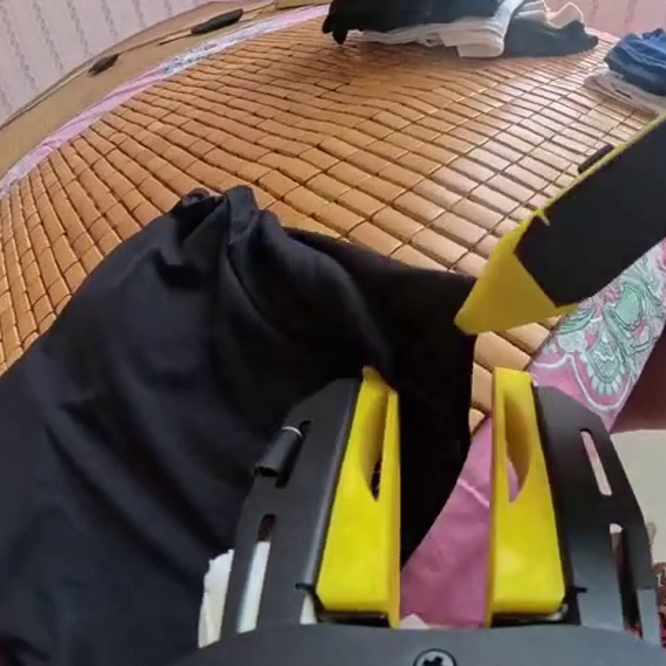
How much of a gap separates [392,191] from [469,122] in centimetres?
17.0

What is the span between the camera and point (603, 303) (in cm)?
25.6

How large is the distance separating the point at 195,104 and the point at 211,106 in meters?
0.05

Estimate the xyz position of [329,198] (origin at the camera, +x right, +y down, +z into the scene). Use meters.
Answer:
(-0.008, -0.131, 0.371)

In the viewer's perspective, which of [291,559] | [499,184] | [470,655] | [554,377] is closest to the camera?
[470,655]

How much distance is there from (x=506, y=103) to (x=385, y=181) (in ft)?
0.82

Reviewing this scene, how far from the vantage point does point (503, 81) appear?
18.96 inches

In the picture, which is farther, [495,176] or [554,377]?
[495,176]

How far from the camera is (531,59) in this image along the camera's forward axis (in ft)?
1.76

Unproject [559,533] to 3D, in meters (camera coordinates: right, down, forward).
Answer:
(0.042, 0.039, 0.059)

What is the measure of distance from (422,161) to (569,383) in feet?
0.91

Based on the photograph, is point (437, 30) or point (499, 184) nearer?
point (499, 184)

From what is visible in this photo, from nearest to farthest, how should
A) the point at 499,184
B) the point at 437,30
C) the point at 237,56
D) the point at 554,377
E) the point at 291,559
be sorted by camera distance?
the point at 291,559 → the point at 554,377 → the point at 499,184 → the point at 437,30 → the point at 237,56

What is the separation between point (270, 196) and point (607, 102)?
1.669 feet

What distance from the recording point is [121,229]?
43.3 centimetres

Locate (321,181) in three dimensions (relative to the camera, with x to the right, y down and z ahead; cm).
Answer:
(-1.8, -15.4, 38.9)

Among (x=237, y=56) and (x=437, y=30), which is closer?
(x=437, y=30)

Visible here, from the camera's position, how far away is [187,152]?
1.642 ft

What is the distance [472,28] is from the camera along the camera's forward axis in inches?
19.55

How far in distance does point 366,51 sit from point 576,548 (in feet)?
2.65

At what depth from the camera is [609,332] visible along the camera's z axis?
0.805 feet

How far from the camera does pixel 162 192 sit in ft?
1.49

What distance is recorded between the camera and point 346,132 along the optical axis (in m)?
0.44
